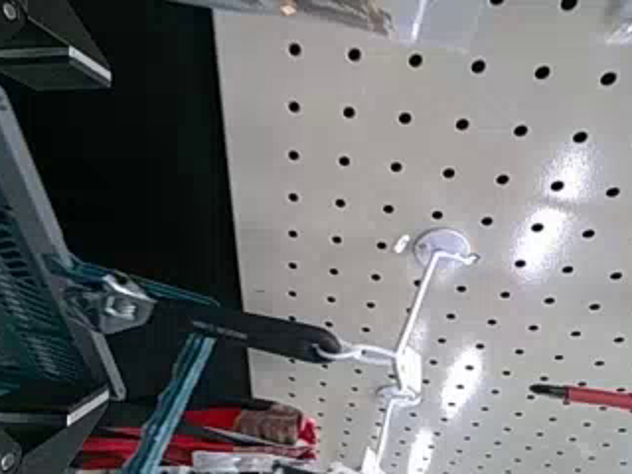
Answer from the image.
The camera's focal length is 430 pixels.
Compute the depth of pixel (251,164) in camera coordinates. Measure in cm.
The camera is 25 cm from pixel (251,164).
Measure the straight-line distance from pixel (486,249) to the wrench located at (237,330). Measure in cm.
It comes to 16 cm.
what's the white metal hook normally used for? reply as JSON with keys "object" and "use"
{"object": "white metal hook", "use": "hanging items for storage or display"}
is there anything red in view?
Yes, there are red items in view.
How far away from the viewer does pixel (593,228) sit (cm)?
Roughly 24 cm from the viewpoint.
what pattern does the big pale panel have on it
It has a regular grid of small round dark holes.
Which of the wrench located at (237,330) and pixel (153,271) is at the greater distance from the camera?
Pixel (153,271) is deeper.
